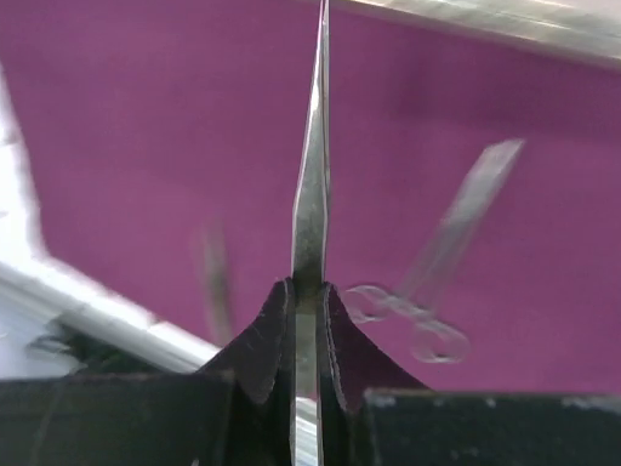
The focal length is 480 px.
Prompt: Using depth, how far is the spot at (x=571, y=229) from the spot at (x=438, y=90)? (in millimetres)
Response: 81 millimeters

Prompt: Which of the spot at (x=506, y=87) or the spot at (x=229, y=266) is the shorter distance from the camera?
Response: The spot at (x=506, y=87)

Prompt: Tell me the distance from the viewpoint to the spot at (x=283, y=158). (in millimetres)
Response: 256 millimeters

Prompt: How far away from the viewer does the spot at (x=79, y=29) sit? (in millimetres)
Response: 282 millimeters

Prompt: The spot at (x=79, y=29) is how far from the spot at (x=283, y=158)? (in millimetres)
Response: 149 millimeters

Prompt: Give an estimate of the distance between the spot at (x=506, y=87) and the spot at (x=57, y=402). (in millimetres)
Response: 190 millimeters

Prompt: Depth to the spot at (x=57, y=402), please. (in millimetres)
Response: 33 millimeters

